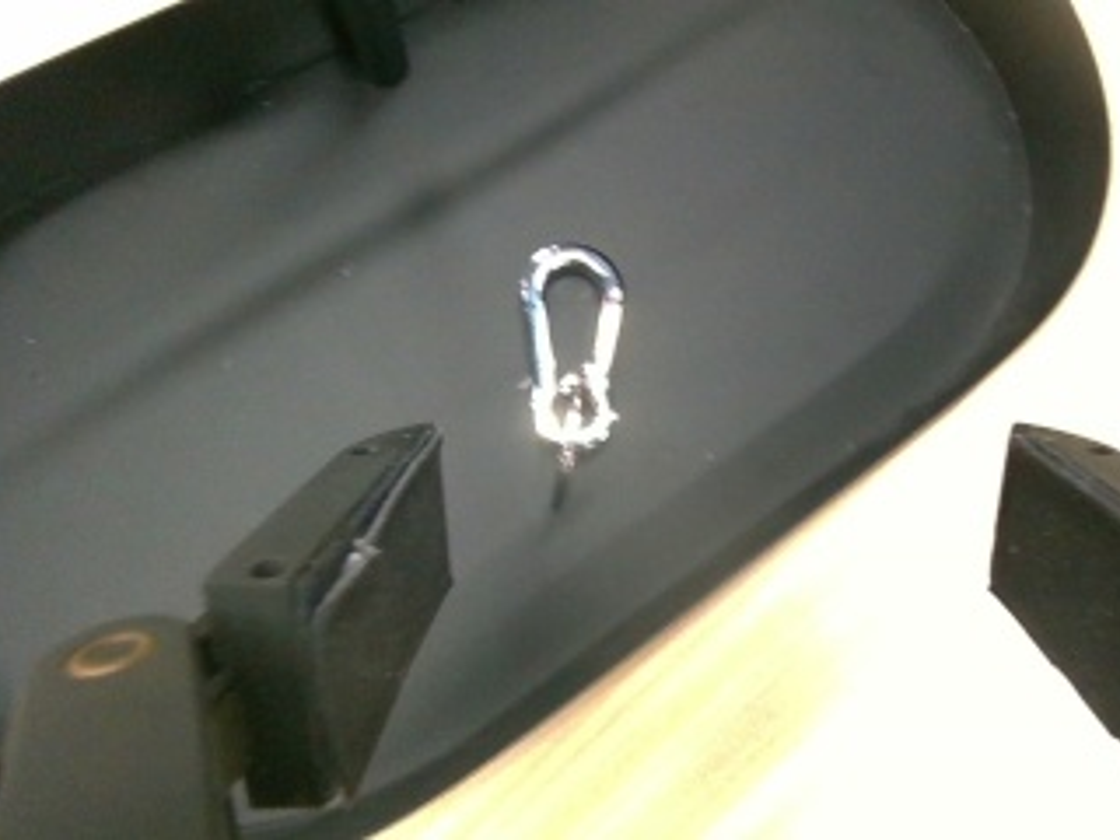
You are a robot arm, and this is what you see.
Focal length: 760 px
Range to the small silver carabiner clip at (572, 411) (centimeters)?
17.6
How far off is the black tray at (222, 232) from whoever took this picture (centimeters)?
17.0
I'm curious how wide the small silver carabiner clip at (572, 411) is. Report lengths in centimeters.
1.9
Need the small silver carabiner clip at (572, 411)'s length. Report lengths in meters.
0.053
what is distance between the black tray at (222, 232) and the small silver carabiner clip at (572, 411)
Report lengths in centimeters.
8.8
